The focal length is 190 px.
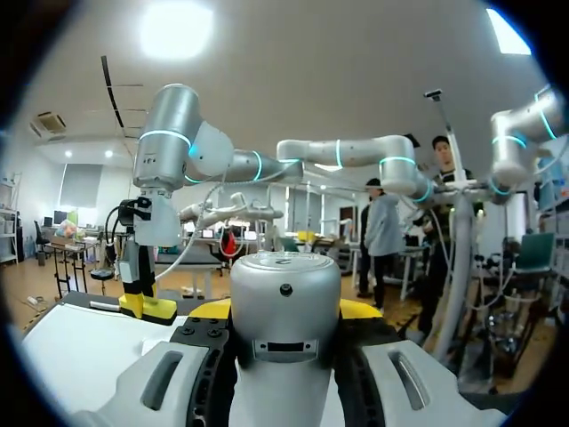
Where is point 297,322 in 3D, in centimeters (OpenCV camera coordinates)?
(0.3, 4.0, 6.6)

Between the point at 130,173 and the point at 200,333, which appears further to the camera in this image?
the point at 130,173

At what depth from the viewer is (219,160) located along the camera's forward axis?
0.359 m

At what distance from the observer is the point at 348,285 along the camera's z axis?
3.404 m

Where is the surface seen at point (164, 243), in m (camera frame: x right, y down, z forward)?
(-0.189, 0.036, 0.242)

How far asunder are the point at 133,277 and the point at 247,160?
40.4cm

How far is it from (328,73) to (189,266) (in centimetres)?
225.9

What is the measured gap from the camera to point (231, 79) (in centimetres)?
164.8

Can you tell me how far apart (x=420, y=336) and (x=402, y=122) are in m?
2.768

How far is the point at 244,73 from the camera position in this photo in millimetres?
1569

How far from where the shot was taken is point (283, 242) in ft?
8.123

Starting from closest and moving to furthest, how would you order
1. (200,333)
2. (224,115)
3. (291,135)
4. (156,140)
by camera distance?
1. (200,333)
2. (156,140)
3. (224,115)
4. (291,135)

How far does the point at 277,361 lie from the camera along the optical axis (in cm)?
6.4

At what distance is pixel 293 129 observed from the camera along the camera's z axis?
2.850 m

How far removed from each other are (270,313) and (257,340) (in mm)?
16

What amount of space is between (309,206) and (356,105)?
10.427 ft

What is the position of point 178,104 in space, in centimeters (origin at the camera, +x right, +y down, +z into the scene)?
(-18.7, -19.5, 23.3)

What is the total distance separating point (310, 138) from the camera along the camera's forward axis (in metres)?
3.103

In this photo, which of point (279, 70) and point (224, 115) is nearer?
point (279, 70)

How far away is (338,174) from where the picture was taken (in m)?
4.502

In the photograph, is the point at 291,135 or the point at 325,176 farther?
the point at 325,176

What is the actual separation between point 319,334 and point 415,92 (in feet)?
8.590

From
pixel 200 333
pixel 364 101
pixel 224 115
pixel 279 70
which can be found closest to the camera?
pixel 200 333
